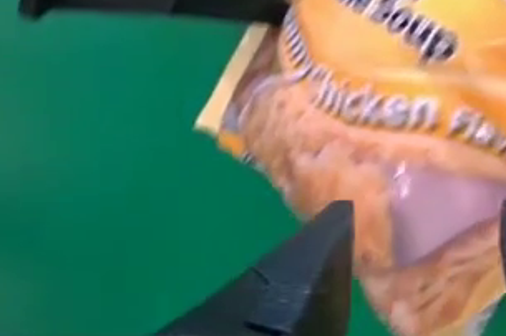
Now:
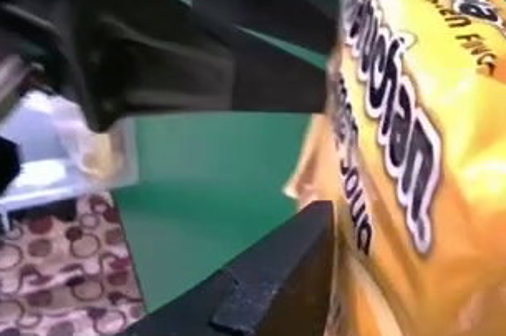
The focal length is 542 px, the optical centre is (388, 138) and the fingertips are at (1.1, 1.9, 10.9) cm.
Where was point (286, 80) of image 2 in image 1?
out of view
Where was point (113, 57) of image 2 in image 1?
out of view
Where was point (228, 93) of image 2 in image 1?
out of view
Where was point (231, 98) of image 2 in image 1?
[175, 0]
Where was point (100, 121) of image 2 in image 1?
[35, 8]
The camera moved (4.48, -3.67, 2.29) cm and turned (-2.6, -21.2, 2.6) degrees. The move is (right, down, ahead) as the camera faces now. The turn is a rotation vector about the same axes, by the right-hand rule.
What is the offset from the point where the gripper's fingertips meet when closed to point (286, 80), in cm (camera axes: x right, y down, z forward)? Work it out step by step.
In image 1: out of view, so can't triangulate
Estimated depth ≈ 15.5 cm
Right of the camera = (x − centre x) × depth / focal length = (286 − 388) × 15.5 / 542 = -2.9 cm
Down from the camera = (y − centre y) × depth / focal length = (80 − 138) × 15.5 / 542 = -1.7 cm
From the fingertips = (right, down, depth) − fingertips = (-2.9, -1.7, 15.5) − (1.1, 1.9, 10.9) = (-4.0, -3.6, 4.6) cm
Is that point where the fingertips would close? no
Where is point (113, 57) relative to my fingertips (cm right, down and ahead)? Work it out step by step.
In image 1: out of view, so can't triangulate
Estimated depth ≈ 15.0 cm
Right of the camera = (x − centre x) × depth / focal length = (113 − 388) × 15.0 / 542 = -7.6 cm
Down from the camera = (y − centre y) × depth / focal length = (57 − 138) × 15.0 / 542 = -2.2 cm
From the fingertips = (right, down, depth) − fingertips = (-7.6, -2.2, 15.0) − (1.1, 1.9, 10.9) = (-8.7, -4.1, 4.1) cm
Is that point where the fingertips would close? no
